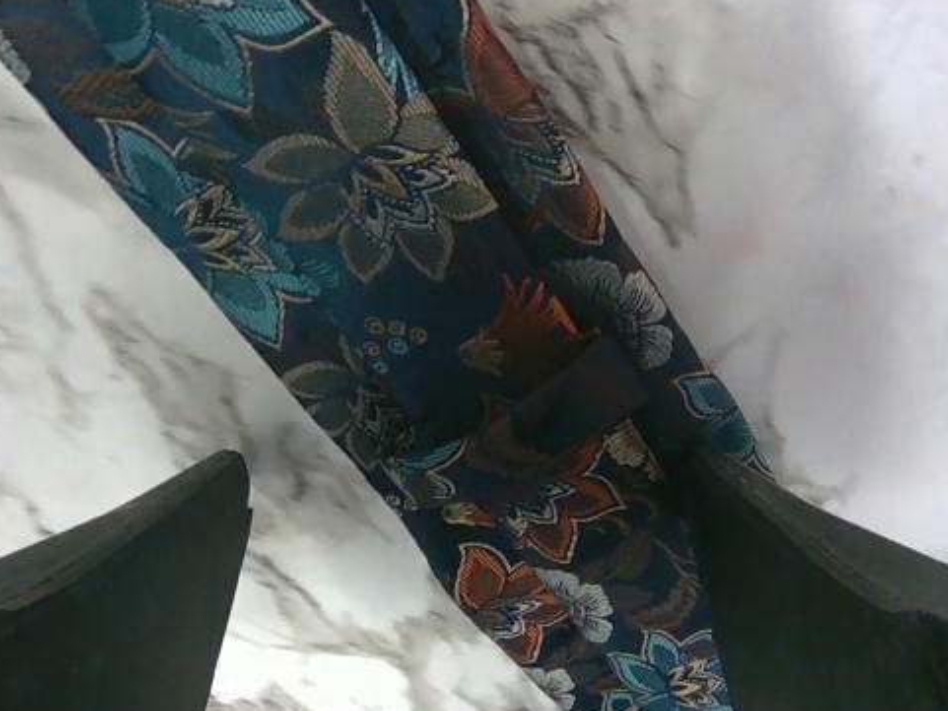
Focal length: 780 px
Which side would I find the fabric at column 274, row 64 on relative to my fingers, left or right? left
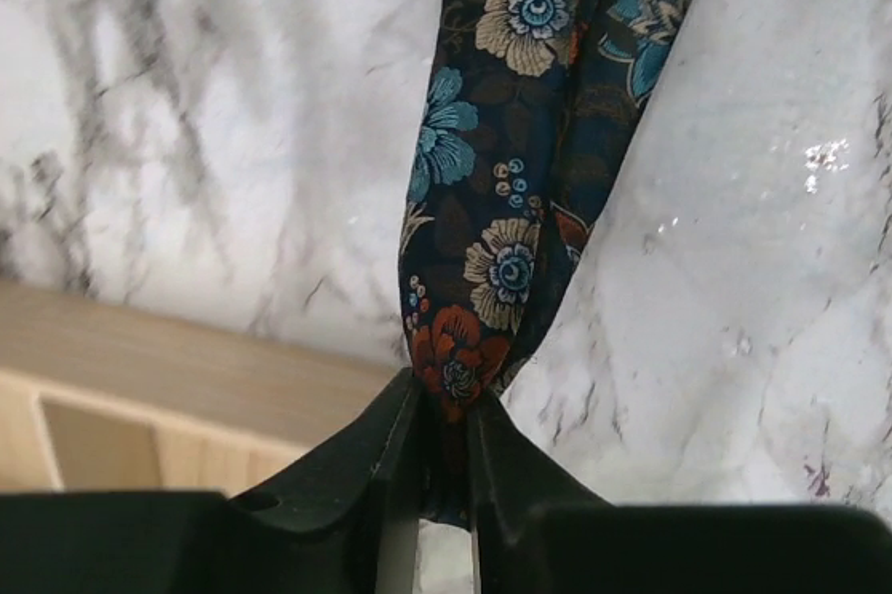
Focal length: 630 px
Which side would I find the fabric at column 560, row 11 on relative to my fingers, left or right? right
